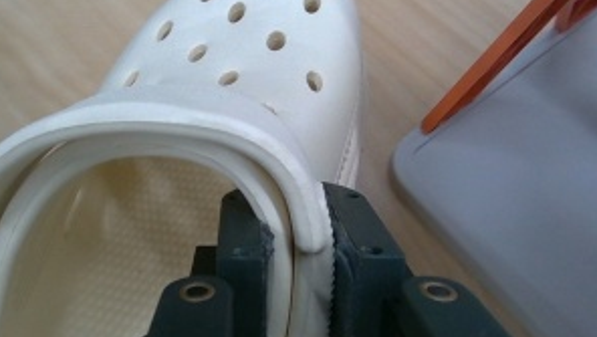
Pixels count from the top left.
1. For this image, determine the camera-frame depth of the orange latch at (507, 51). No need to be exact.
22 cm from the camera.
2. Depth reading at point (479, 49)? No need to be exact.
28 cm.
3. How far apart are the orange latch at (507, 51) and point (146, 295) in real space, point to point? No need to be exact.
roughly 19 cm
